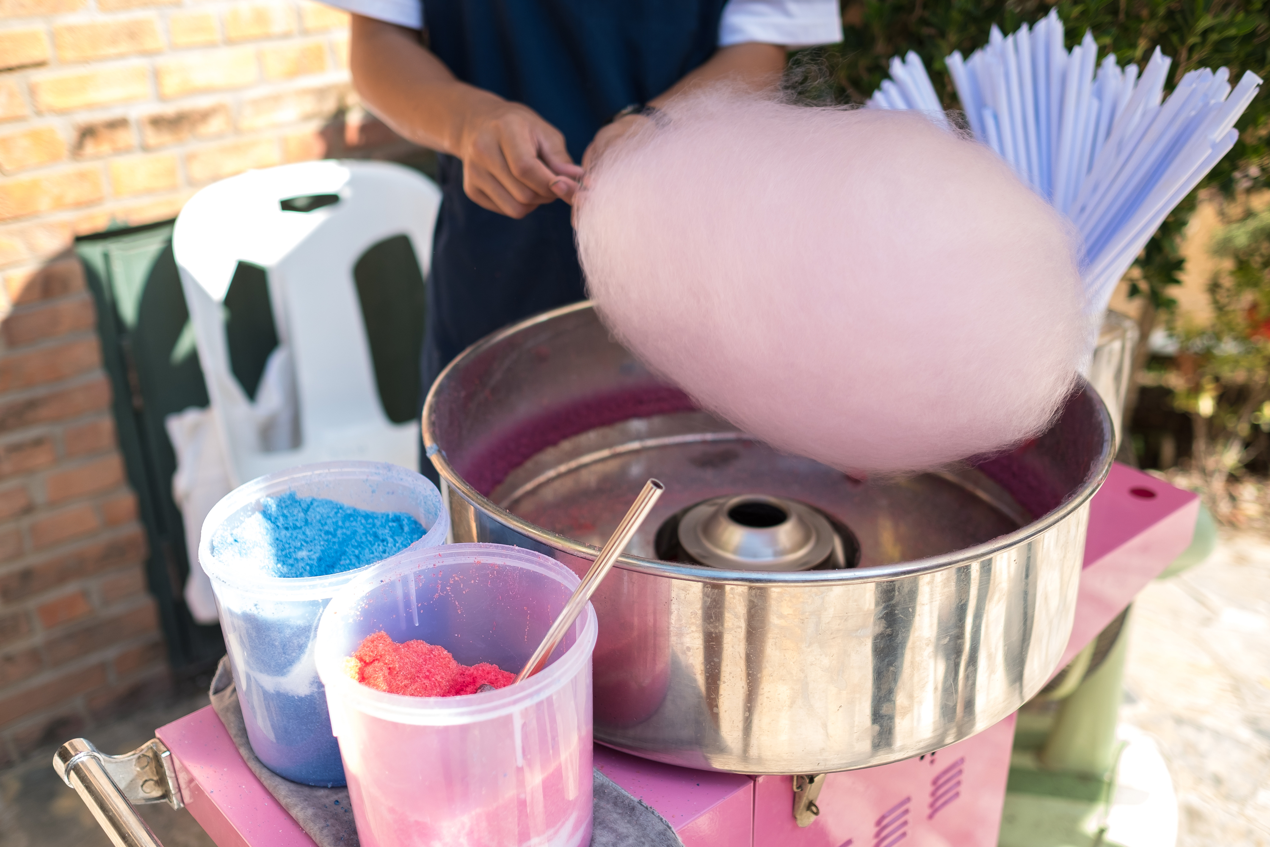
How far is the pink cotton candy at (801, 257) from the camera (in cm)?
65.4
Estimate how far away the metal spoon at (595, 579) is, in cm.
50.5
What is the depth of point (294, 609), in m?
0.600
